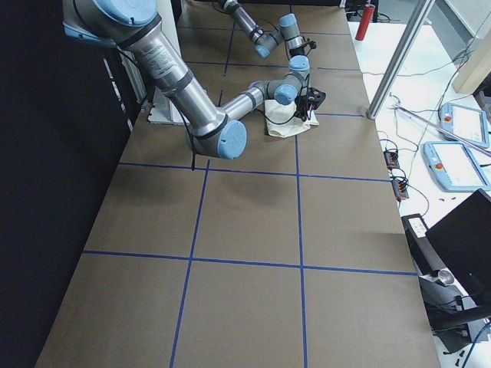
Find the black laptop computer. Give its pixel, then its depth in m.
(461, 240), 0.876 m
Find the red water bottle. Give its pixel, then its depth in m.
(365, 21), 1.953 m
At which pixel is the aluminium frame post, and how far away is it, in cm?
(421, 13), 101.9 cm
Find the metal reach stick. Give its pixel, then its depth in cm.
(436, 125), 153.0 cm
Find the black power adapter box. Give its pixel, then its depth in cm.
(426, 259), 106.7 cm
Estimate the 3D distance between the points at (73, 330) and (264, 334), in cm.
59.9
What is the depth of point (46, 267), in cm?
91.5
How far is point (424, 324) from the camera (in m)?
0.899
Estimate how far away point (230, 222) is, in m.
1.103
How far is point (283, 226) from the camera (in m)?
1.092
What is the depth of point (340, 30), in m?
1.938
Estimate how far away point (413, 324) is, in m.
0.897
